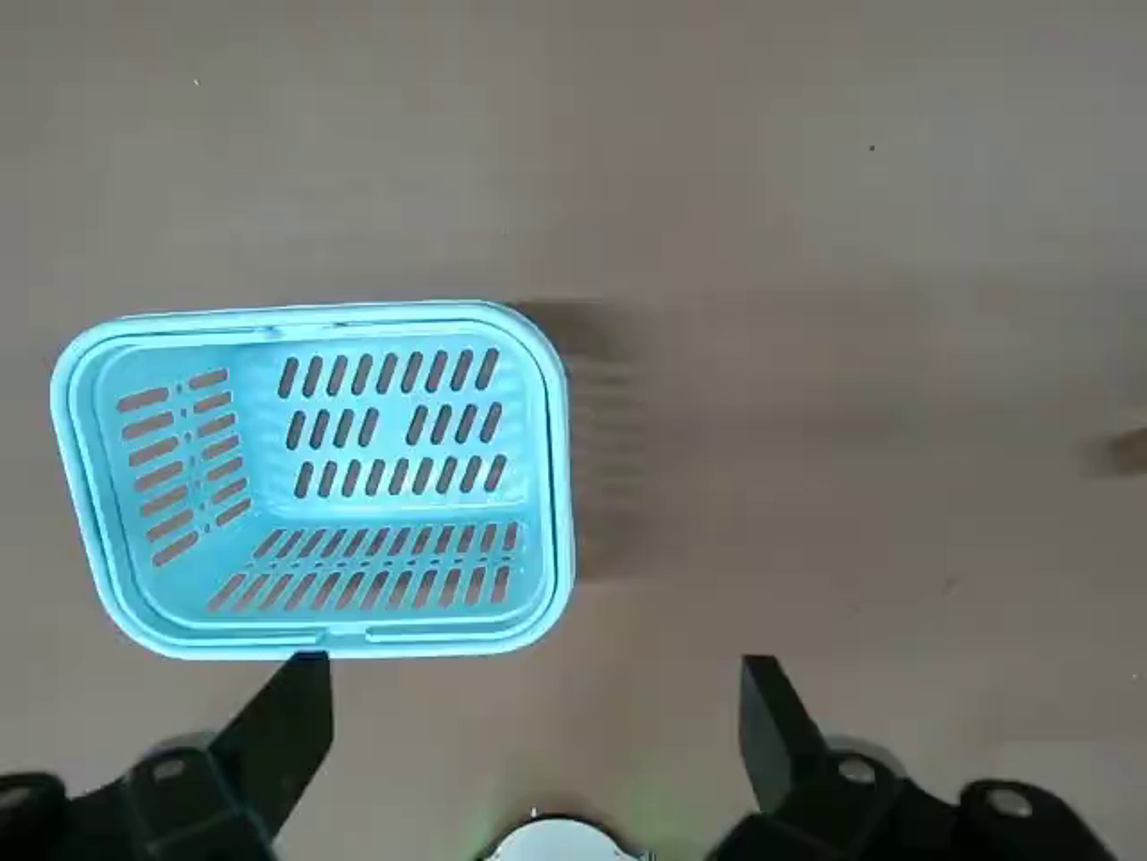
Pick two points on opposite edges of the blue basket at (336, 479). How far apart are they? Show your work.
Real size ≈ 32.1 cm
Opposite edges: (72, 493), (568, 473)
Size in pixels = √((568 − 72)² + (493 − 473)²) = 496 px
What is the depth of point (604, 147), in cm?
55.2
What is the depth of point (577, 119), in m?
0.547
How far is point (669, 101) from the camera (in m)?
0.541
